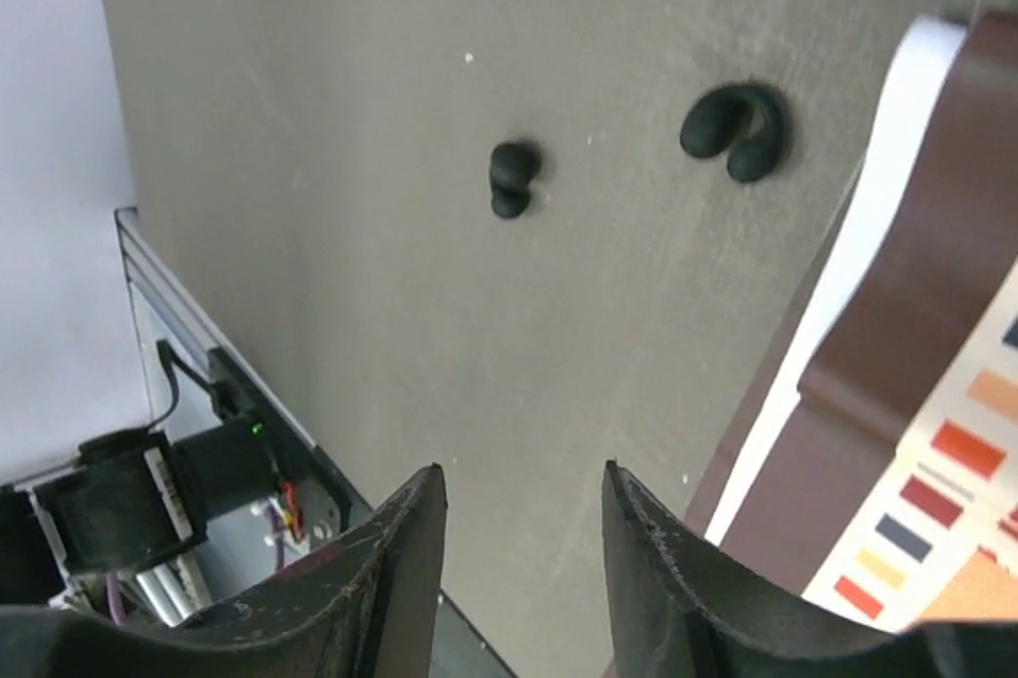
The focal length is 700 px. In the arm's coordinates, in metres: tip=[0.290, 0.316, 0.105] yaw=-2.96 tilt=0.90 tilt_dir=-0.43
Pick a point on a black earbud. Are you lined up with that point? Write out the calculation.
Black earbud: at (737, 108)
Where the gripper would land, going straight down: (745, 373)
Error right in the image ≈ -0.008 m
Error up in the image ≈ 0.075 m
Image right, in the arm's axes = (cos(yaw), sin(yaw)) = (cos(-2.96), sin(-2.96)) = (-0.984, -0.181)
Image up, in the arm's axes = (-sin(yaw), cos(yaw)) = (0.181, -0.984)
Move = error right · image right + error up · image up = -0.008 · (-0.984, -0.181) + 0.075 · (0.181, -0.984) = (0.021, -0.072) m
Target = tip + move = (0.290, 0.316) + (0.021, -0.072) = (0.311, 0.244) m
Distance to move = √(0.021² + (-0.072)²) = 0.075 m
Lined up (within 0.02 m)? 0.075 ≥ 0.02, so no
